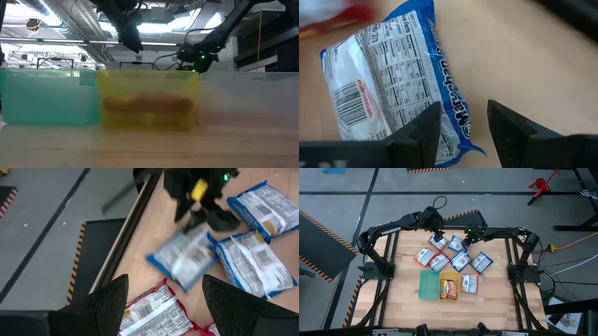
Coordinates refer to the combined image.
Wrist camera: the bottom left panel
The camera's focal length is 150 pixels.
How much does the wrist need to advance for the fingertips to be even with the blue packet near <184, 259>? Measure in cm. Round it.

20

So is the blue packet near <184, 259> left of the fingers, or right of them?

right

